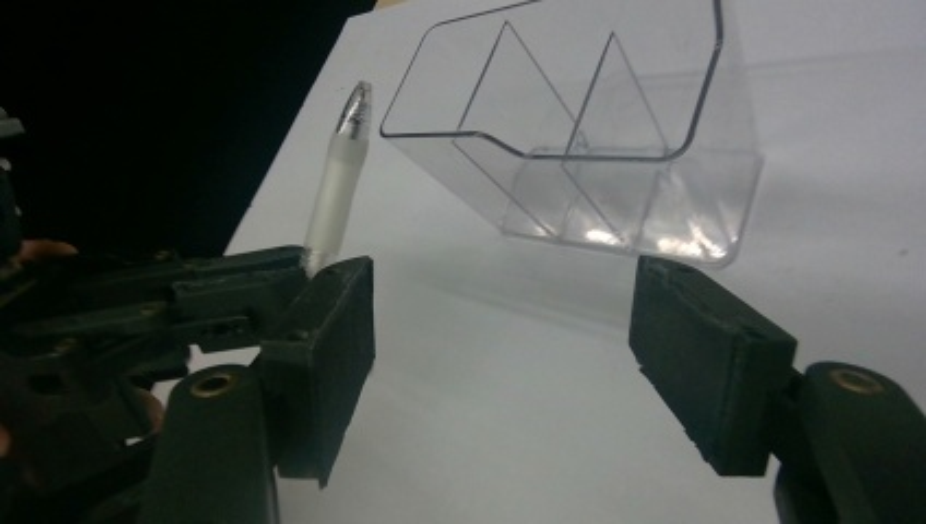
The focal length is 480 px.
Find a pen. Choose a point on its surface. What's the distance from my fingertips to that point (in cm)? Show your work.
Where the fingertips would meet: pixel (499, 289), depth ≈ 11.2 cm
Pen: pixel (337, 180), depth ≈ 14.1 cm
Forward = object depth − fingertip depth = 14.1 − 11.2 = 2.9 cm
Right of the fingertips ≈ -4.6 cm
Down from the fingertips ≈ -3.1 cm
Total distance = √(forward² + right² + down²) = √(2.9² + (-4.6)² + (-3.1)²) = 6.3 cm
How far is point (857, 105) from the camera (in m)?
0.189
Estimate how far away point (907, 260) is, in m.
0.162
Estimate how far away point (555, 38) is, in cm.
18.9
